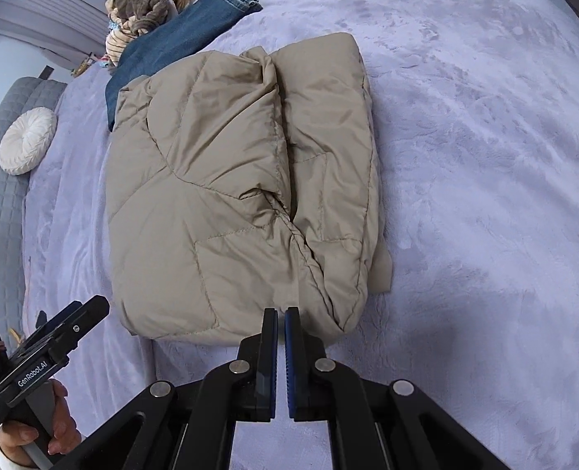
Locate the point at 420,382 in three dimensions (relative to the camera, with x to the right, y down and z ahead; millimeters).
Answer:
(107, 115, 160)

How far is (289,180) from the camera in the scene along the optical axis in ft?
0.50

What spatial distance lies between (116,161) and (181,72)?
0.366ft

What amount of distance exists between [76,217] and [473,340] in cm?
71.6

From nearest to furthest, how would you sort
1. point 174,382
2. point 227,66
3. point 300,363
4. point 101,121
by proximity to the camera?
1. point 300,363
2. point 227,66
3. point 174,382
4. point 101,121

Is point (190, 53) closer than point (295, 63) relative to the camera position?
No

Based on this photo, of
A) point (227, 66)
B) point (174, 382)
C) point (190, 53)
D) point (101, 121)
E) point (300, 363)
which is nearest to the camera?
point (300, 363)

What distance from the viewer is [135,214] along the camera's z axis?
0.588ft

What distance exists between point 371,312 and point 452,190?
0.12 m

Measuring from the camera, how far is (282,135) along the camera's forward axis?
16.0cm

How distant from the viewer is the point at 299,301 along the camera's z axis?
0.430ft

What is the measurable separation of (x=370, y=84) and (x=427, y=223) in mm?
152

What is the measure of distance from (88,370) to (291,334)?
503mm

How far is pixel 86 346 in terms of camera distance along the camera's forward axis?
1.111 ft

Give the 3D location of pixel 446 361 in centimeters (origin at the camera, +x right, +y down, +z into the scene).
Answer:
(12.6, 9.7, 15.5)

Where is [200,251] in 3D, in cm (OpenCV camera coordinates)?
(-5.4, 1.0, 14.8)

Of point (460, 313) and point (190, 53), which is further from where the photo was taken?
point (190, 53)

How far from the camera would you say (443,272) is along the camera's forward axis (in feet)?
0.57

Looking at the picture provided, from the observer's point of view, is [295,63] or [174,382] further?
[174,382]

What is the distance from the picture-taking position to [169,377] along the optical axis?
0.884 feet

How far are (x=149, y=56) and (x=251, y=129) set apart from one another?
539 mm

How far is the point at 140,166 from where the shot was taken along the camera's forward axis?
0.19 metres

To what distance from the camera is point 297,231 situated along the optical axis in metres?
0.15
